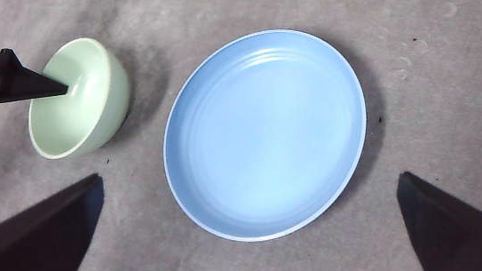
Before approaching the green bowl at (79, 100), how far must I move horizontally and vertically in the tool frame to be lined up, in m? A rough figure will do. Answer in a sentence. Aligning the claw with the green bowl at (79, 100) in the end effector's frame takes 0.21 m to the left and 0.12 m down.
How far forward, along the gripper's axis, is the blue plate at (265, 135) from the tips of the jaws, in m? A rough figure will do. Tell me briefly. Roughly 0.23 m.
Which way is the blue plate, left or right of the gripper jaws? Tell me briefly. From what I can see, right.
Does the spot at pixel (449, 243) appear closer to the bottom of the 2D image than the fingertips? Yes.
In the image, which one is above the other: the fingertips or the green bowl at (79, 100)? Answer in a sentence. The green bowl at (79, 100) appears above the fingertips in the image.
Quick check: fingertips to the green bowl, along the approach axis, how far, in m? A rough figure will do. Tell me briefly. Around 0.36 m to go.
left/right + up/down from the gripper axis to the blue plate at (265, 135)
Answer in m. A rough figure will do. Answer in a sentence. Shift 0.01 m to the right and 0.10 m down.
